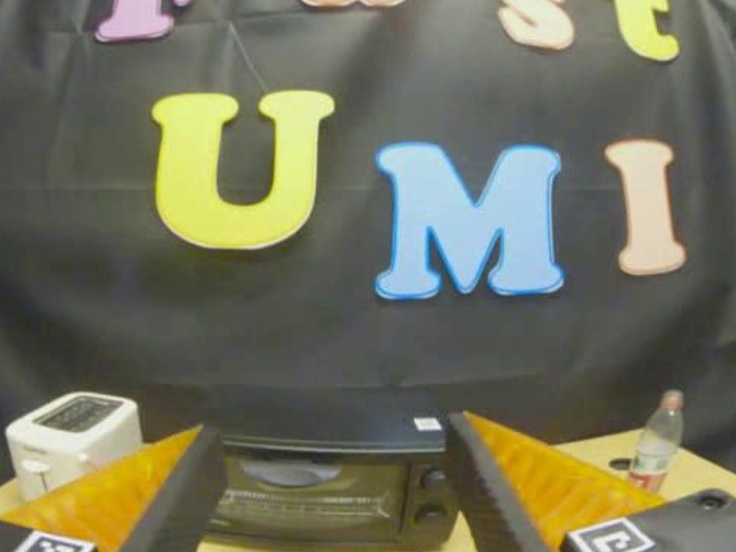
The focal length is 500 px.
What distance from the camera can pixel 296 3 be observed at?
89.9cm

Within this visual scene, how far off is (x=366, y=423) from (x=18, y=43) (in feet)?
3.854

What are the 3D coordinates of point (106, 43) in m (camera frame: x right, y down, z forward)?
(-0.573, -0.572, 0.840)

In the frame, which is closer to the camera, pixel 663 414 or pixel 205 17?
pixel 663 414

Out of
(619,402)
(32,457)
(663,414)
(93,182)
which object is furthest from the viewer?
(619,402)

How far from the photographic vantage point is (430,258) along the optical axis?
3.053 ft

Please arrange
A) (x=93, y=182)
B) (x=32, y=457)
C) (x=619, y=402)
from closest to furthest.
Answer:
(x=32, y=457) < (x=93, y=182) < (x=619, y=402)

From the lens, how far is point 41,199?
2.671 ft

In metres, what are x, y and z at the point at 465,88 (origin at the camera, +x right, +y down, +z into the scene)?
(0.213, -0.438, 0.934)

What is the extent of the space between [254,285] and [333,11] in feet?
2.257

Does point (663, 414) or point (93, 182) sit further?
point (93, 182)

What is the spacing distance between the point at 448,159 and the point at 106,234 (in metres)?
0.696

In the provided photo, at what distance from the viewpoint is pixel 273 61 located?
890mm

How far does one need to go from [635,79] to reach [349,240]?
0.847 m

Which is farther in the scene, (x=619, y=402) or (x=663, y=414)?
(x=619, y=402)

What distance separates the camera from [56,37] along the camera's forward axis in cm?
81.7

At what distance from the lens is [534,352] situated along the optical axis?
938mm

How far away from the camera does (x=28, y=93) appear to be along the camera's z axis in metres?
0.804

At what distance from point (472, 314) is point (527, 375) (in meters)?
0.190

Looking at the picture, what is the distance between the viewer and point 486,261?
0.938 metres

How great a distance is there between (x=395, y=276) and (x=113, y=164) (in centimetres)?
61.0

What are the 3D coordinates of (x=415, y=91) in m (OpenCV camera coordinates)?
(0.103, -0.423, 0.923)

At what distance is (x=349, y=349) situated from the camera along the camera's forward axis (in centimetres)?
90.7
